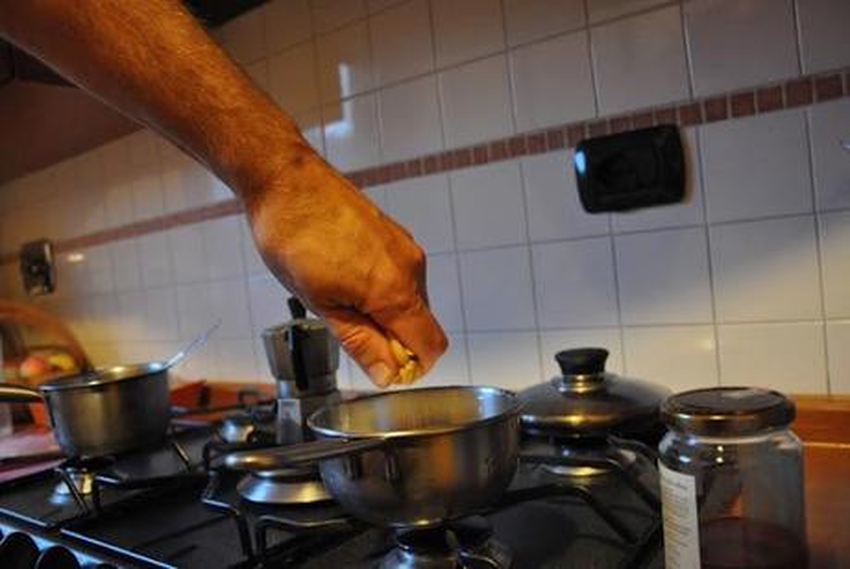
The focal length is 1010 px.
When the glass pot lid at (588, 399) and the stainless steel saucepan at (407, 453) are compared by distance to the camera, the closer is the stainless steel saucepan.
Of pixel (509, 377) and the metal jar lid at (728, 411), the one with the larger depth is pixel (509, 377).
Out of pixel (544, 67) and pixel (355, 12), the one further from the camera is pixel (355, 12).
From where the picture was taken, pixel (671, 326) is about 102 cm away.
